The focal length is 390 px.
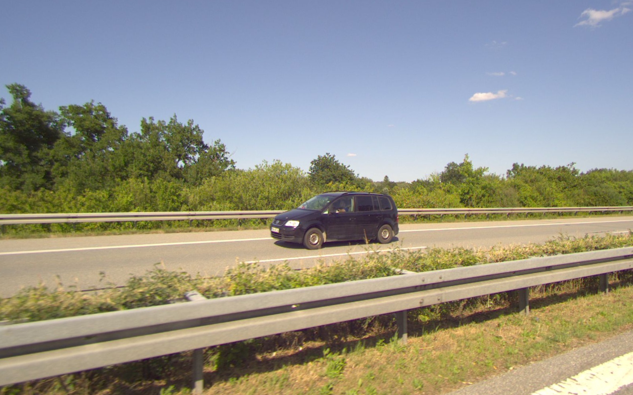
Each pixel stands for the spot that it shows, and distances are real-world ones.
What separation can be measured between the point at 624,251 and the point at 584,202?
2880cm

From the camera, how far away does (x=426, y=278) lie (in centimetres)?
354

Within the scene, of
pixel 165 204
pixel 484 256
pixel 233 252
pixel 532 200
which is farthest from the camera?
pixel 532 200

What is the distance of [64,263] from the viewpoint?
28.5 ft

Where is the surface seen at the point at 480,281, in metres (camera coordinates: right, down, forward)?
(1.64, 0.81, 3.96)

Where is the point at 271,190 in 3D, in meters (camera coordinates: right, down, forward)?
(-2.41, -0.37, 21.32)

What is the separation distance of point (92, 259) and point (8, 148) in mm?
54918

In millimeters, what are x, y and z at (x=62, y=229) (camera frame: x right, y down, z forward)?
(-8570, 1037, 13391)

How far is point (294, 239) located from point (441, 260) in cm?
887

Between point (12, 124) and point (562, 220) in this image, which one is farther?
point (12, 124)

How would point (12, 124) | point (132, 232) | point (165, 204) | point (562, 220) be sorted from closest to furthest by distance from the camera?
point (132, 232) < point (165, 204) < point (562, 220) < point (12, 124)

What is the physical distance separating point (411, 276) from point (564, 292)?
3.65 metres

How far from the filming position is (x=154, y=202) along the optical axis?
1865 centimetres

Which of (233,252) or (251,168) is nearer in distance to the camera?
(233,252)

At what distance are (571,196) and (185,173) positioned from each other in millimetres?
39448

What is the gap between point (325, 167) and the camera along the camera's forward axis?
51.3 metres

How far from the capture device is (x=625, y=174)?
4123 centimetres

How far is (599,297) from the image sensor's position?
5.37 metres

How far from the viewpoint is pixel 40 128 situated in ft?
181

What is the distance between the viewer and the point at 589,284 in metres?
6.08

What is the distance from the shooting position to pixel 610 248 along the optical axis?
528cm

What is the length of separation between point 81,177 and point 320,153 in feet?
93.4

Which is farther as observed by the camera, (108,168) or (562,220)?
(108,168)
